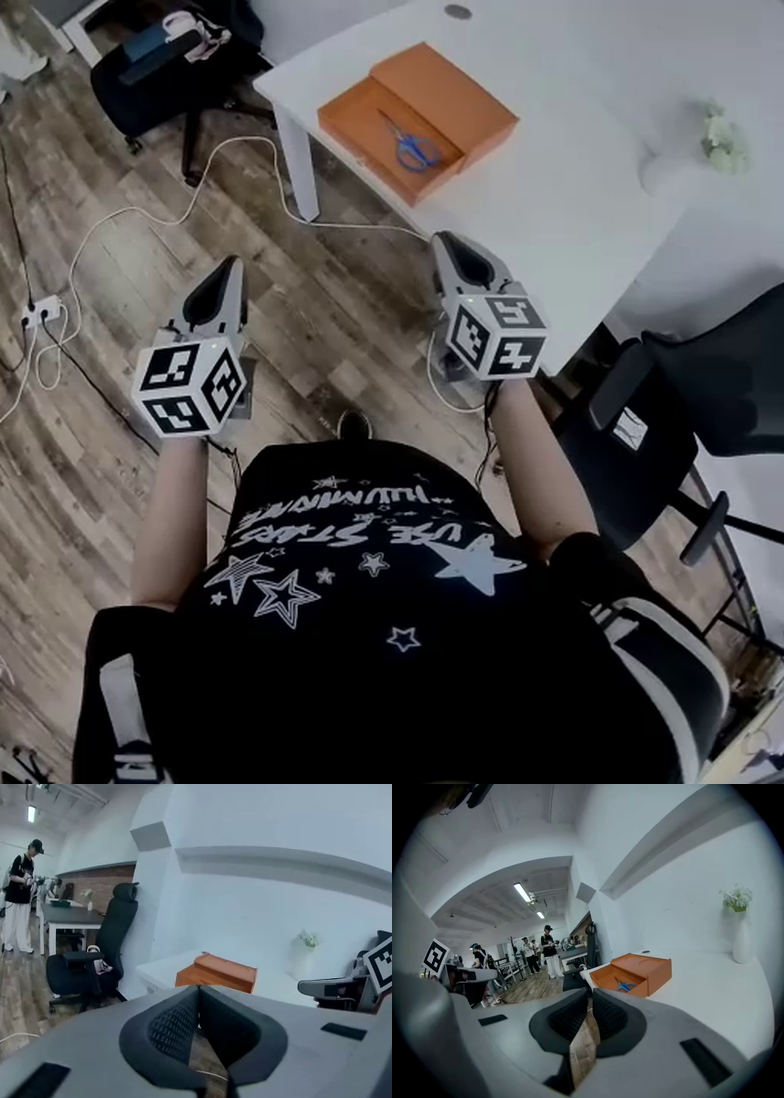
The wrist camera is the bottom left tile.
Q: What distance separates the box at (215, 973) from the camera? Roughly is fine.
A: 54 cm
Q: Estimate the distance between the camera and the point at (144, 880). Roughly is fine.
A: 111 cm
Q: Which one is farther, camera-wise: the point at (301, 811) or the point at (126, 839)?
A: the point at (126, 839)
Q: Tell me the distance from the viewpoint to the point at (226, 800). Roughly is fine.
A: 73 cm
